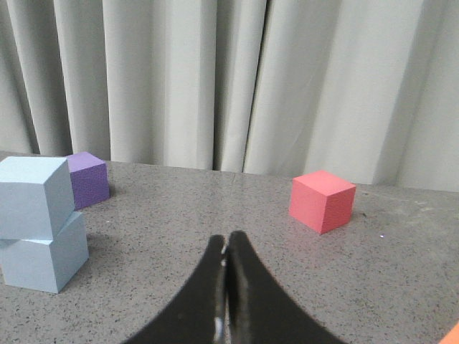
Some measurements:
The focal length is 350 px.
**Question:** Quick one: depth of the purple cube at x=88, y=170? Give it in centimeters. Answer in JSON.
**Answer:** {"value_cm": 50.1}

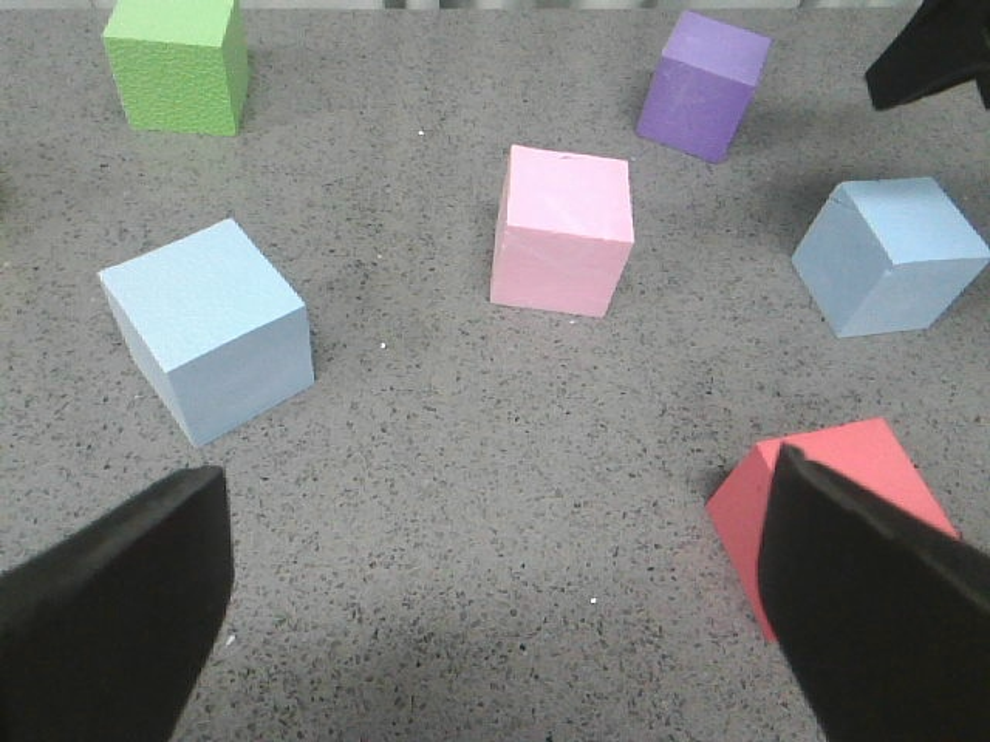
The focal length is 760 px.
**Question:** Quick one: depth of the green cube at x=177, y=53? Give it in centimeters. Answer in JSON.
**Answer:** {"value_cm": 40.9}

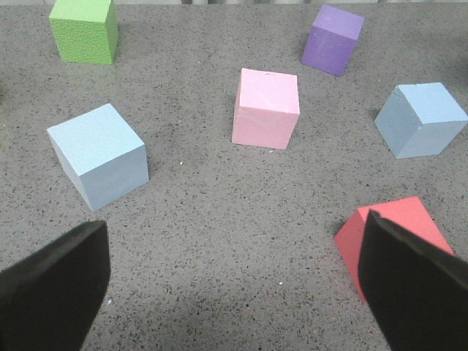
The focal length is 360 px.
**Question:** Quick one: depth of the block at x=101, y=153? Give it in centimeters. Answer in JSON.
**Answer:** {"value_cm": 30.1}

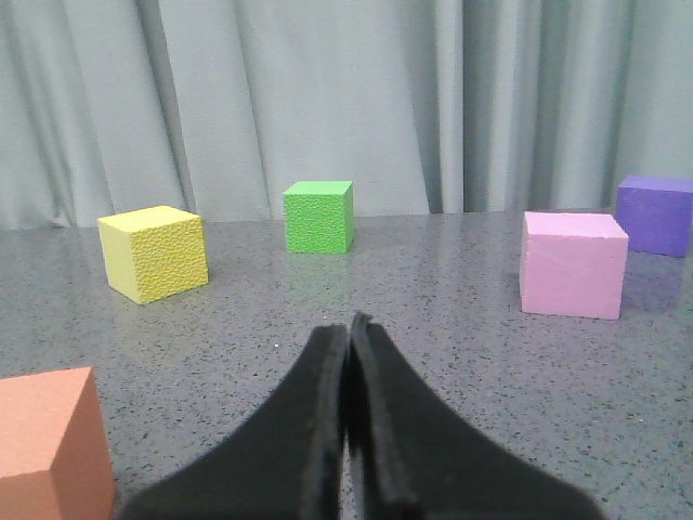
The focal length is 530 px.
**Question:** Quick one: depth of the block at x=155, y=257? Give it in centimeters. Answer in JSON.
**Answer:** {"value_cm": 42.0}

